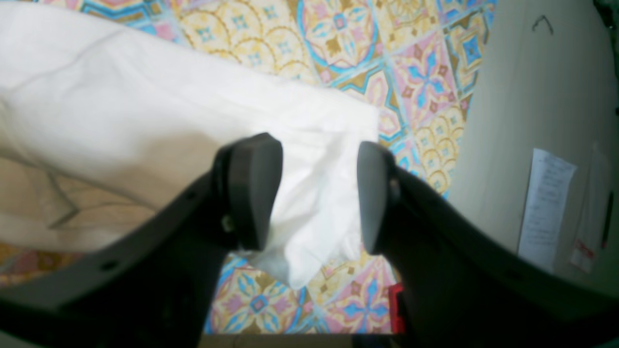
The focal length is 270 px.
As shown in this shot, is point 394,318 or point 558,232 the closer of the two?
point 394,318

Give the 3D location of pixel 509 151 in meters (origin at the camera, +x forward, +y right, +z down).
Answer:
(0.401, 0.304, -0.036)

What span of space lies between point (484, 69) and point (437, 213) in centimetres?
37.9

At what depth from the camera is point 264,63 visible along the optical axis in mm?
216

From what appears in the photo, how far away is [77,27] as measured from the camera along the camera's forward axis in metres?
0.14

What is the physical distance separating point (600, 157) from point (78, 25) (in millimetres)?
920

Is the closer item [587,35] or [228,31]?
[228,31]

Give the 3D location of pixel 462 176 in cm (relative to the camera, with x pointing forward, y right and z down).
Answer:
(34.6, 20.0, 0.3)

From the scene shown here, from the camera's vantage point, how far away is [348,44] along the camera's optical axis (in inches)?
9.91

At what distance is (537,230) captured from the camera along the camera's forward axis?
472 mm

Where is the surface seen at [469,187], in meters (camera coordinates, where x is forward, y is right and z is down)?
(0.358, 0.216, 0.017)

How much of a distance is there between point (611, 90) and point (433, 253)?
895mm

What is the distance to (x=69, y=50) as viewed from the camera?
13.9cm

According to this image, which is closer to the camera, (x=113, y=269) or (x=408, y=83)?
(x=113, y=269)

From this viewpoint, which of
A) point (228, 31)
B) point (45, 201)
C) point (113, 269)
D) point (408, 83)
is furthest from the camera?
point (408, 83)

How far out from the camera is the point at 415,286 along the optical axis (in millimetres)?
77

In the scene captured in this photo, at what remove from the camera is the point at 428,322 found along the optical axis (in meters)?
0.07

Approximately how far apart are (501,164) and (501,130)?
0.167ft

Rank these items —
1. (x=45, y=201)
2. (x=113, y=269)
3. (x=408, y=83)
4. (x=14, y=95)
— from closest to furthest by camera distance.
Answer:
(x=113, y=269), (x=14, y=95), (x=45, y=201), (x=408, y=83)

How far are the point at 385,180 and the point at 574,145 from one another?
26.34 inches

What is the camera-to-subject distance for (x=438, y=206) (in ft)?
0.24

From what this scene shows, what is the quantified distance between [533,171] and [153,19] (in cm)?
56.4

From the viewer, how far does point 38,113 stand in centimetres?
13.0
